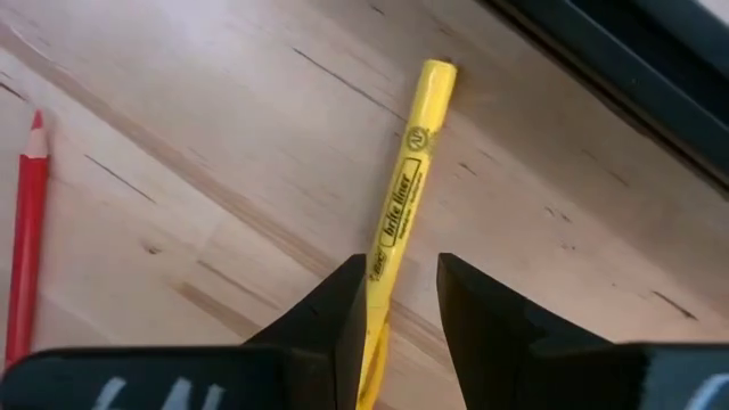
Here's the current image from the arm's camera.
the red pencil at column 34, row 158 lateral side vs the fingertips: left
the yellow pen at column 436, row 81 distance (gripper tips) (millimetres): 53
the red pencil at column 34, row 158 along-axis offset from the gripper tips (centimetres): 3.1
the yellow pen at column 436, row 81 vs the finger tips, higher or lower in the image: higher
